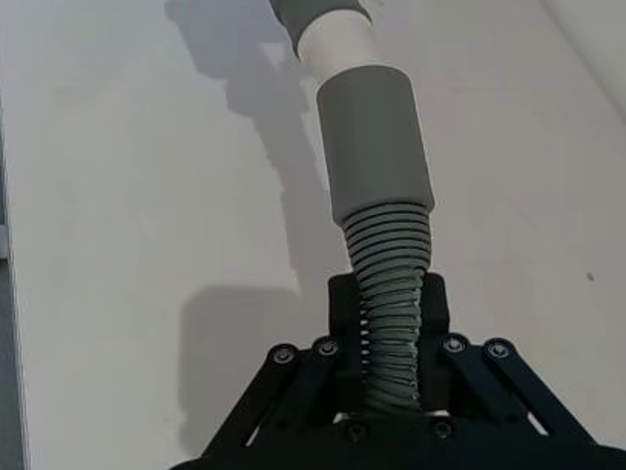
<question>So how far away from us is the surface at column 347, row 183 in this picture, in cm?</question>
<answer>It's 16.7 cm away.</answer>
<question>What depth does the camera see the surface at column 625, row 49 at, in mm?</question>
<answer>Close to 491 mm.</answer>
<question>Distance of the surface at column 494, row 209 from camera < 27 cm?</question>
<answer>No</answer>
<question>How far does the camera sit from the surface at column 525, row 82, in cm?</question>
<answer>I'd say 42.7 cm.</answer>
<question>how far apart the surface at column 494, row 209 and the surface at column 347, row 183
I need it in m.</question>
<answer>approx 0.204 m</answer>
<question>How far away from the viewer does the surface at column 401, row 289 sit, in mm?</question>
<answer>Roughly 157 mm from the viewpoint.</answer>
